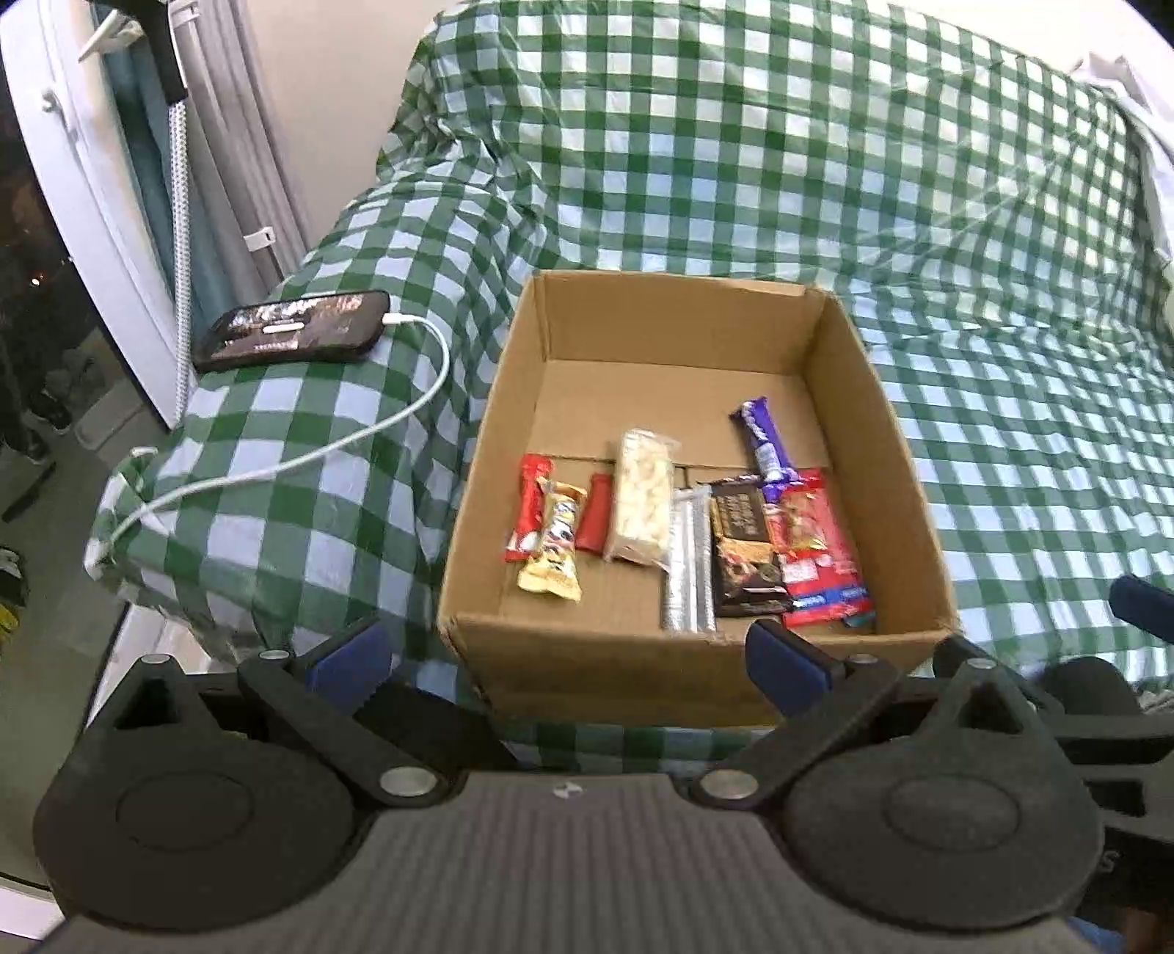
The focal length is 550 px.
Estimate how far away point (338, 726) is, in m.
0.07
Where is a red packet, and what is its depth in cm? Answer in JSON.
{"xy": [815, 550], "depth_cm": 35.0}
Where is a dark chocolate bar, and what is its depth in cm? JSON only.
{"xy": [744, 550], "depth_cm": 35.8}
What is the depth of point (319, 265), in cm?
43.2
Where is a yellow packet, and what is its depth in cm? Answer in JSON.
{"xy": [554, 546], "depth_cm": 34.8}
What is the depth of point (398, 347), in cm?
38.5
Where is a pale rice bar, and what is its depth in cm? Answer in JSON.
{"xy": [642, 494], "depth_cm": 37.4}
